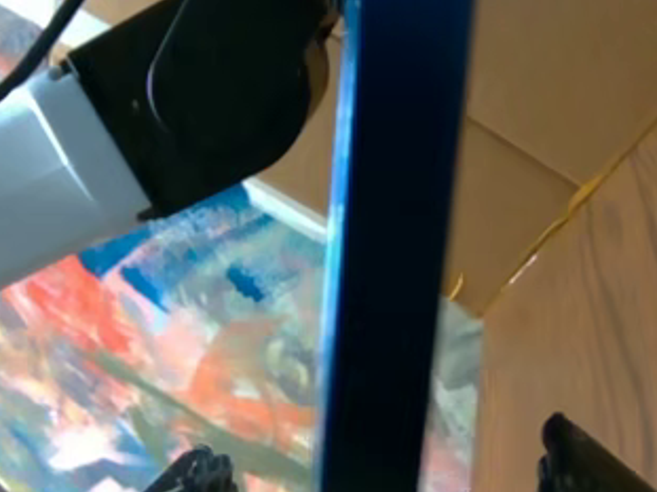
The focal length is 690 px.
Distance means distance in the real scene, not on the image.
Please estimate how far the point at (x=7, y=104) lies from the point at (x=22, y=131). 1.0 cm
Please estimate how far the point at (x=556, y=66) lies from the point at (x=218, y=298). 54.1 cm
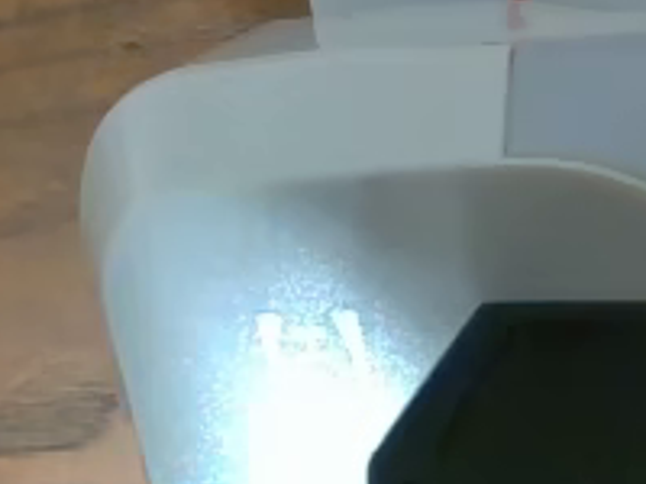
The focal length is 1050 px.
Please estimate how far the point at (x=201, y=146) lies from the point at (x=528, y=156). 2.4 cm
Please estimate how far the point at (x=547, y=337) lies from the point at (x=124, y=208). 3.5 cm
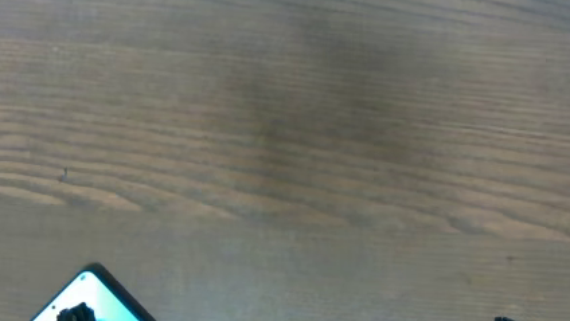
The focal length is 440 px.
Please estimate how far the point at (x=104, y=310) lies from the point at (x=10, y=175). 13.8 cm
Please estimate how far the point at (x=366, y=305) lies from the point at (x=132, y=15). 31.7 cm
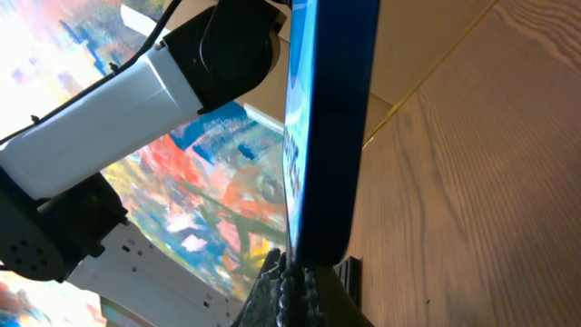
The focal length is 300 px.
Please estimate how far the point at (x=282, y=208) lies from the point at (x=404, y=253). 64.6 cm
Please estimate how far the point at (x=172, y=310) lies from the point at (x=521, y=173). 39.2 cm
